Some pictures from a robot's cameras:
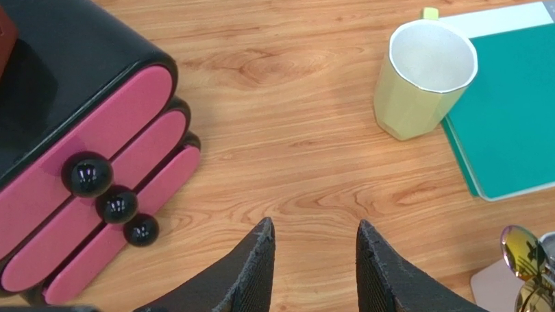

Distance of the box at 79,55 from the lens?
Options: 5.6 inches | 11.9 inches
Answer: 11.9 inches
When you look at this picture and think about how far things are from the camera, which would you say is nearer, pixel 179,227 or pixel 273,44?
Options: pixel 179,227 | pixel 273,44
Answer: pixel 179,227
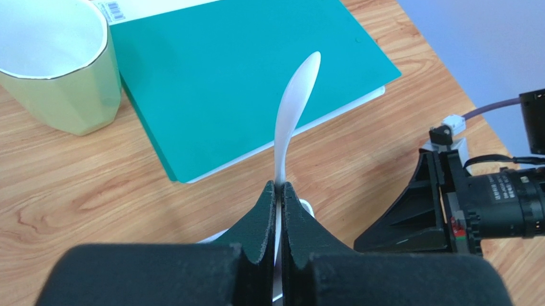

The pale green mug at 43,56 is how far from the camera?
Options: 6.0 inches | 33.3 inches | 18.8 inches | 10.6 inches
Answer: 10.6 inches
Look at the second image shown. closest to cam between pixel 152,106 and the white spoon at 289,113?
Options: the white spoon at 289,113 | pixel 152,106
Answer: the white spoon at 289,113
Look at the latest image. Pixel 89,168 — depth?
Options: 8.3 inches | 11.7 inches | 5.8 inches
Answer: 11.7 inches
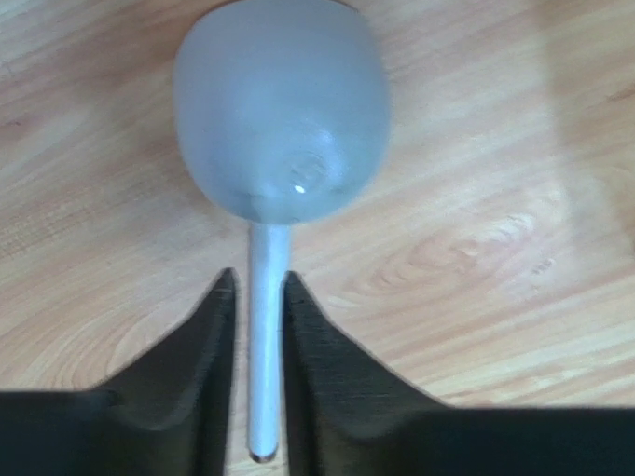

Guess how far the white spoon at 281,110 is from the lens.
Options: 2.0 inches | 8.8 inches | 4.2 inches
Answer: 4.2 inches
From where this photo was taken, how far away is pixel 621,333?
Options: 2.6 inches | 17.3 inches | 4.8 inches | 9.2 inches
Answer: 9.2 inches
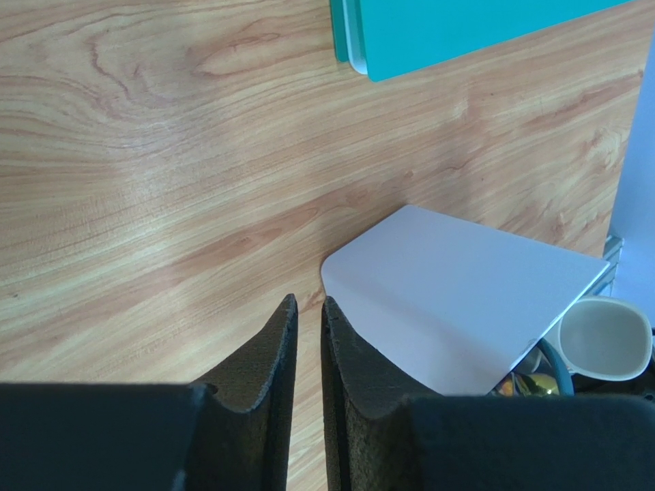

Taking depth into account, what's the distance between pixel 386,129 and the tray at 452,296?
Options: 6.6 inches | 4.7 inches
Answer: 4.7 inches
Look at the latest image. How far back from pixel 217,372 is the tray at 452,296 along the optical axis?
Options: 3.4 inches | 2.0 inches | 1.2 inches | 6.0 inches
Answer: 6.0 inches
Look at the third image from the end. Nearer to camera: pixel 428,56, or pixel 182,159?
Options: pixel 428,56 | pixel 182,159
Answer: pixel 182,159
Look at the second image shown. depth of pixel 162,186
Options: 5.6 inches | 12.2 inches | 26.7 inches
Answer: 12.2 inches
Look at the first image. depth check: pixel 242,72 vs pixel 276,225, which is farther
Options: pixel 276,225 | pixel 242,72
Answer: pixel 242,72
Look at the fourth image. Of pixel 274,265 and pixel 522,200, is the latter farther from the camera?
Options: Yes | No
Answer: Yes
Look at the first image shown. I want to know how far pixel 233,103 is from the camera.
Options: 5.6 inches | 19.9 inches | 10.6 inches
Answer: 19.9 inches
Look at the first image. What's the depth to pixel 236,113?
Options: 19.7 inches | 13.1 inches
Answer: 19.7 inches
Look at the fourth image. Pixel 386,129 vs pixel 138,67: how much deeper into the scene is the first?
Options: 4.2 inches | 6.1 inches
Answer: 4.2 inches
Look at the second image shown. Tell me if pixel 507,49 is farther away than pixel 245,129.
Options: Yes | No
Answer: Yes
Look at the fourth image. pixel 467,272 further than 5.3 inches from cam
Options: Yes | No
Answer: Yes
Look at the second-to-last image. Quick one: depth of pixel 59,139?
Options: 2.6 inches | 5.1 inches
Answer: 5.1 inches
